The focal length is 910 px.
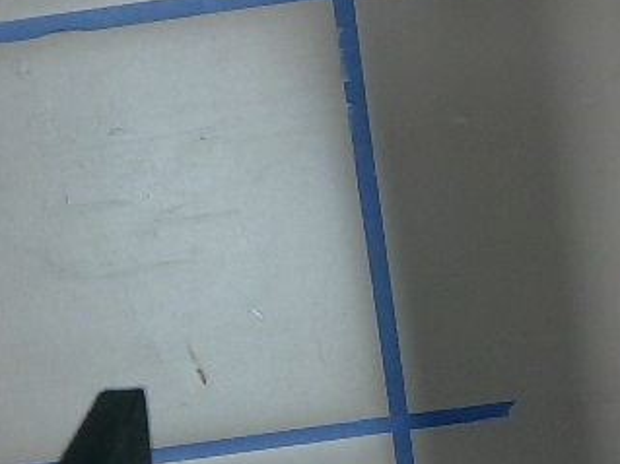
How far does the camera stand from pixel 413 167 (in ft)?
1.465

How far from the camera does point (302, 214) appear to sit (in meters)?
0.456

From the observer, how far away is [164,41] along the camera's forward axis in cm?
42.7

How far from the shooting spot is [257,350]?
0.484 meters

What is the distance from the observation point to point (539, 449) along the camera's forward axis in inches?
19.78

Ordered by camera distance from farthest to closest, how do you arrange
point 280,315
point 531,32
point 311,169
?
point 280,315
point 311,169
point 531,32

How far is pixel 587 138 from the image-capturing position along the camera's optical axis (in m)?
0.439

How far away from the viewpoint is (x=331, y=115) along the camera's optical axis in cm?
43.8

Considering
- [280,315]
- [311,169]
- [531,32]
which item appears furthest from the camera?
[280,315]

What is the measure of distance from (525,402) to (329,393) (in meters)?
0.106

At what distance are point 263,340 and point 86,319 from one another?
9.2cm

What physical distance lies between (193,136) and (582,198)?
195 mm

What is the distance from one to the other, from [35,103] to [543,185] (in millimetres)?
250

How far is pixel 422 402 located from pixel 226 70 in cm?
20.6

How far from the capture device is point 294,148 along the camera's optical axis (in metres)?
0.445

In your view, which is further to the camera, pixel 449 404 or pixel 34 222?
pixel 449 404

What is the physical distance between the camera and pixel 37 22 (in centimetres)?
42.6

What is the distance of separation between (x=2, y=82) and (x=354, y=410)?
0.246 metres

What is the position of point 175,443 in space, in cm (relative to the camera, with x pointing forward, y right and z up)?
(50.5, -7.2, -11.5)

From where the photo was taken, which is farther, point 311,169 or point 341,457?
point 341,457

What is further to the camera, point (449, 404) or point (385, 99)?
point (449, 404)

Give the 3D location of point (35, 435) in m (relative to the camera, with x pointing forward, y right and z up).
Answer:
(0.504, -0.147, -0.110)

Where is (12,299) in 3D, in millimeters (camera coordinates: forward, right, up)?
(476, -152, -34)
